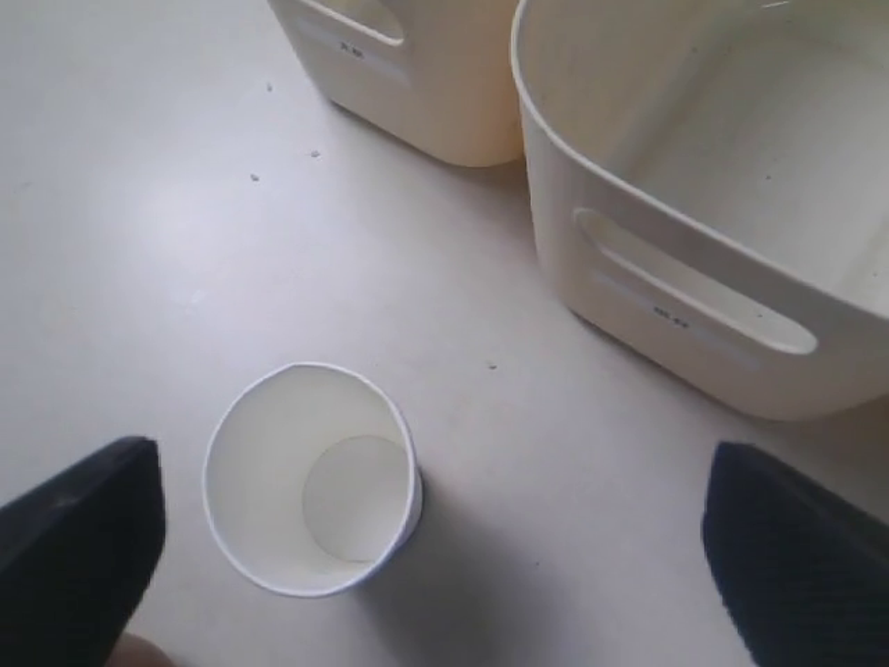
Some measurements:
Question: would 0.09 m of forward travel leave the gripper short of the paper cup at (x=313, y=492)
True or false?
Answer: true

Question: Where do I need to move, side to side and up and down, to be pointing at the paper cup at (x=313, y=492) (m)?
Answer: 0.055 m to the left, then 0.114 m down

